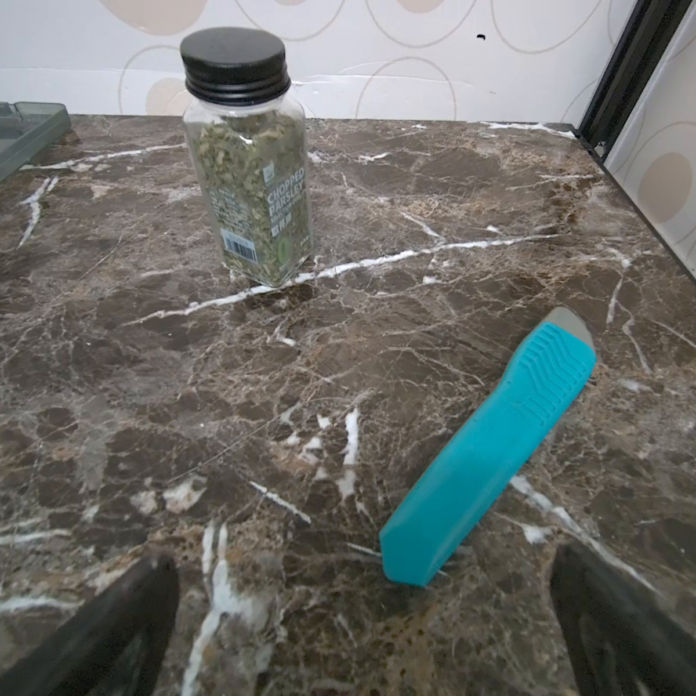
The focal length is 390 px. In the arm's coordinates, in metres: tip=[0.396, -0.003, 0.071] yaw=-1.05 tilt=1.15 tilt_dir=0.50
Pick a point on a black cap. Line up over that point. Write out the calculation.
Black cap: pixel (234, 59)
Spot straight below the gripper: (354, 606)
Gap right in the image: about -0.053 m
Gap up in the image: about 0.158 m
Image right, in the arm's axes = (cos(yaw), sin(yaw)) = (cos(-1.05), sin(-1.05)) = (0.498, -0.867)
Image up, in the arm's axes = (-sin(yaw), cos(yaw)) = (0.867, 0.498)
Move = gap right * image right + gap up * image up = -0.053 * (0.498, -0.867) + 0.158 * (0.867, 0.498) = (0.111, 0.125) m
Goal = tip + move = (0.396, -0.003) + (0.111, 0.125) = (0.507, 0.122) m
Length of the move = sqrt(0.111^2 + 0.125^2) = 0.167 m
Lined up already (within 0.02 m)? 0.167 >= 0.02, so no
